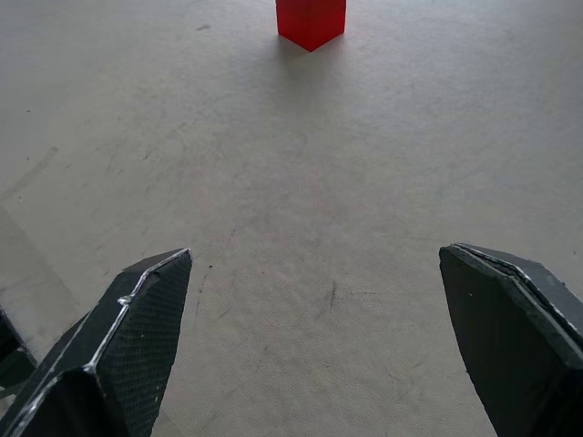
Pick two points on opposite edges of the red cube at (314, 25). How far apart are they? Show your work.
Physical span ≈ 4.4 cm
Opposite edges: (277, 25), (344, 25)
Span in the image = 344 − 277 = 67 px
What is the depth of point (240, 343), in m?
0.130
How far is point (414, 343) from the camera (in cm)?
12.6
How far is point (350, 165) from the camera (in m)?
0.171
